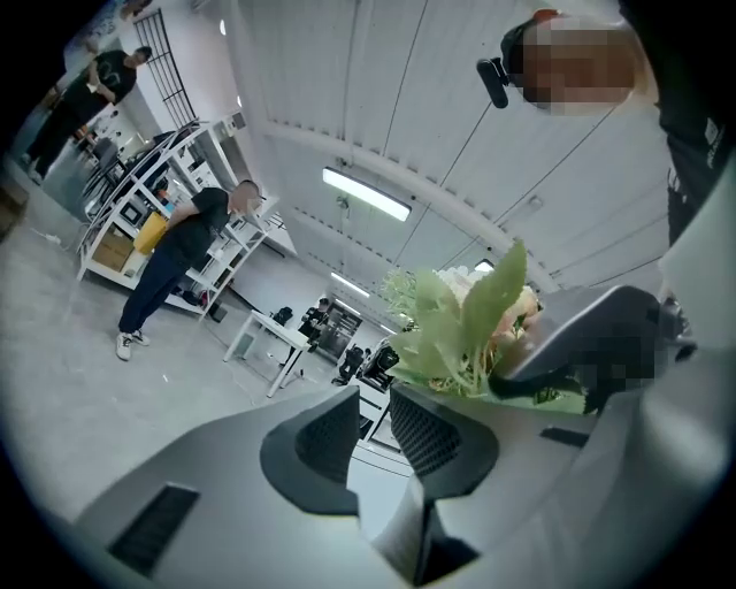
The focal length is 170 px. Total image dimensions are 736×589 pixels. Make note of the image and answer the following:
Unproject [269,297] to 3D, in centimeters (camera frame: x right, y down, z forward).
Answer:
(-276.3, -2.1, 436.3)

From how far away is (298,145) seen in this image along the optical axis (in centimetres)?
193.1

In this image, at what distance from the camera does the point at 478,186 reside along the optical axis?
140.4 cm

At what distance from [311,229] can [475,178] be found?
3.370 metres

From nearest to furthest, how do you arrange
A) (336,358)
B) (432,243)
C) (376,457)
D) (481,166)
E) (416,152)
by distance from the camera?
(376,457)
(481,166)
(416,152)
(432,243)
(336,358)

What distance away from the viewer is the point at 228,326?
287.8 cm

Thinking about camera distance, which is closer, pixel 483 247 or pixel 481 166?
pixel 481 166

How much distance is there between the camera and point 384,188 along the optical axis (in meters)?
2.032

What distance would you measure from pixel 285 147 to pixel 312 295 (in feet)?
11.445

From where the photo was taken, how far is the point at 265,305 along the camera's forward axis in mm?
4307

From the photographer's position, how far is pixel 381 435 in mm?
2147

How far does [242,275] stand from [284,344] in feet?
8.047

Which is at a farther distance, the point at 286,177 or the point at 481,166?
the point at 286,177

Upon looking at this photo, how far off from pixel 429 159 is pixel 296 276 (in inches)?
167.39

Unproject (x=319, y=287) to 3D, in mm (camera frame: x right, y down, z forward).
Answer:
(-1450, -313, 4759)

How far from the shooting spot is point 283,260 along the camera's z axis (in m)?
4.642

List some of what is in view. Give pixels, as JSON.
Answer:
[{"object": "person", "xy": [174, 264]}, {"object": "bouquet", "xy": [473, 327]}]

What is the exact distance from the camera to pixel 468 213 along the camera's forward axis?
162.4 centimetres
